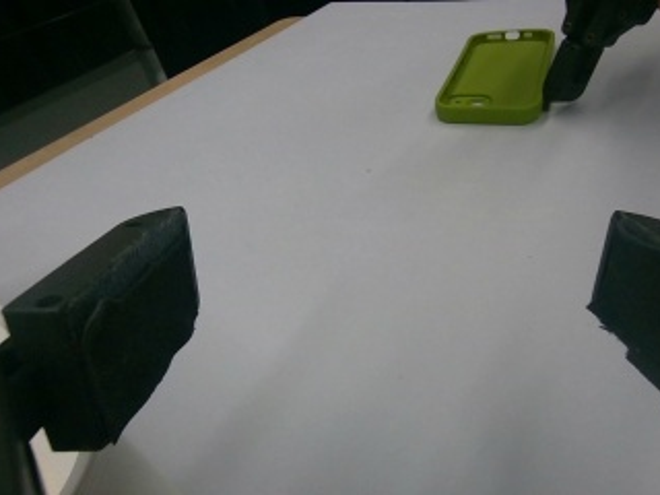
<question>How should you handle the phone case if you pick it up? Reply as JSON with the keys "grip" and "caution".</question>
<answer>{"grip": "hold it gently by opposite outer edges", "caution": "avoid squeezing hard, as the case may bend"}</answer>
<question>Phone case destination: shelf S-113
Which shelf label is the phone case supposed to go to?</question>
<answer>The phone case should go to shelf S-113.</answer>
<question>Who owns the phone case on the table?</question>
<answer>I can't tell from the photo who owns the phone case.</answer>
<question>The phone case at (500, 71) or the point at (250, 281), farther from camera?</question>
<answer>phone case at (500, 71)</answer>
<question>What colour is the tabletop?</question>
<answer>The tabletop is white.</answer>
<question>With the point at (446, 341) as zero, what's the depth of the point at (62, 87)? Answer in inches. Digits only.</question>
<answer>57.5</answer>
